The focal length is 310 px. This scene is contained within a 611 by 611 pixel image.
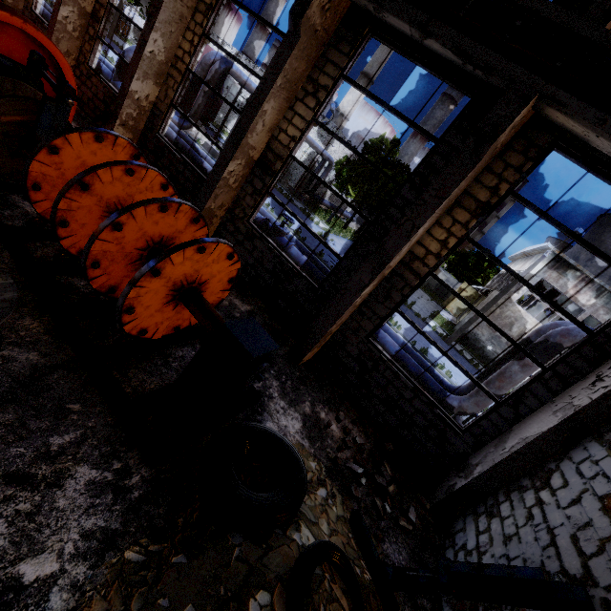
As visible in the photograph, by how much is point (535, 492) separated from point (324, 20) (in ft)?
32.2

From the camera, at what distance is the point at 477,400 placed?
916cm

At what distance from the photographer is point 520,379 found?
867 cm

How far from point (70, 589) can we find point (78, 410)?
1724 millimetres

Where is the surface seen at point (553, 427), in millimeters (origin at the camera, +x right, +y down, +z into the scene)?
(4166, 2047, 5137)

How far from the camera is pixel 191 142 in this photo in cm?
1457

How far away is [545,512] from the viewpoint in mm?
4441

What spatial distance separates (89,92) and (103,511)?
13.6m

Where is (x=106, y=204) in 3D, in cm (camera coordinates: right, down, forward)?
(-303, -153, 465)

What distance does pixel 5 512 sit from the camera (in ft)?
8.59

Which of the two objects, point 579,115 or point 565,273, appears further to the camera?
point 565,273

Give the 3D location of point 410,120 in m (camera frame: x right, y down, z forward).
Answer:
(2.20, -3.89, 6.43)

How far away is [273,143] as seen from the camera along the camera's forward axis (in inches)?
309

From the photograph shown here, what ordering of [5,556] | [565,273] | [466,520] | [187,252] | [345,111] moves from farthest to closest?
[345,111], [565,273], [466,520], [187,252], [5,556]

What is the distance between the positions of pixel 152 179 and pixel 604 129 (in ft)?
22.3

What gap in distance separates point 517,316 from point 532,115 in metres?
23.7

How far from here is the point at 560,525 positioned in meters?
4.09

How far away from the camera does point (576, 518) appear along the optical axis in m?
3.99

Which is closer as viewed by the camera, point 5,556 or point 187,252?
point 5,556

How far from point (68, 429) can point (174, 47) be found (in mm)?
10476

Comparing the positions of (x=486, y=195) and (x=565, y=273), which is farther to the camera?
(x=565, y=273)

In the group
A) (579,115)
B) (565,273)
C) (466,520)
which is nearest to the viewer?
(579,115)

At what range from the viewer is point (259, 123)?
7.29 metres
